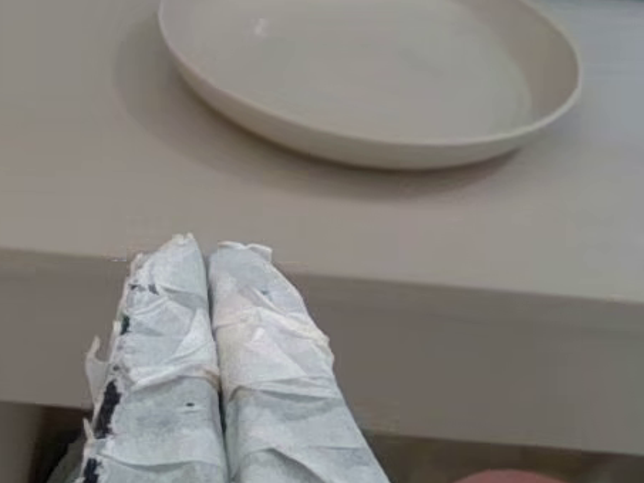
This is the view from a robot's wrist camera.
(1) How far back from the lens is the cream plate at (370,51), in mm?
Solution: 499 mm
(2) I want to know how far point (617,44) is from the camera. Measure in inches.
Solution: 22.0 in
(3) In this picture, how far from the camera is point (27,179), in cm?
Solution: 36.8 cm
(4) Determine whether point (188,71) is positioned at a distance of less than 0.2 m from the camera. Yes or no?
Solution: no
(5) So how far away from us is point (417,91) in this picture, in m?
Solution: 0.475 m
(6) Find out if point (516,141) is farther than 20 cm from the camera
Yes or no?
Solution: yes
